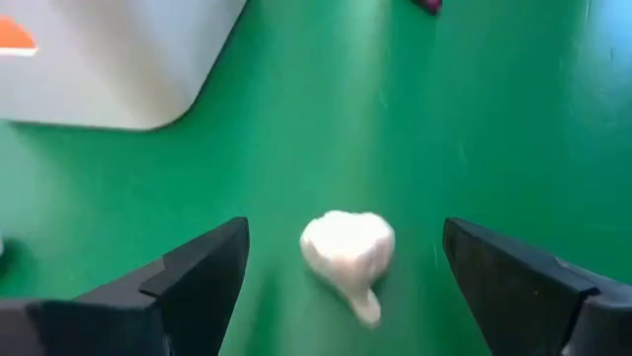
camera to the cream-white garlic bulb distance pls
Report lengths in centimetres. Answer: 10.1
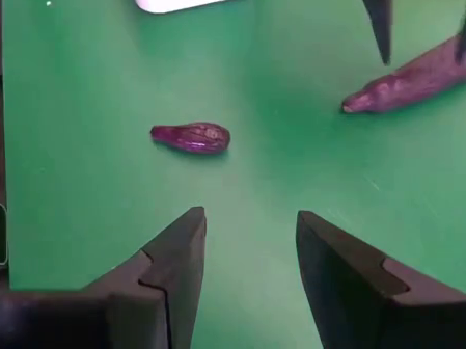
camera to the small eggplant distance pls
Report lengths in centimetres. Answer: 24.9
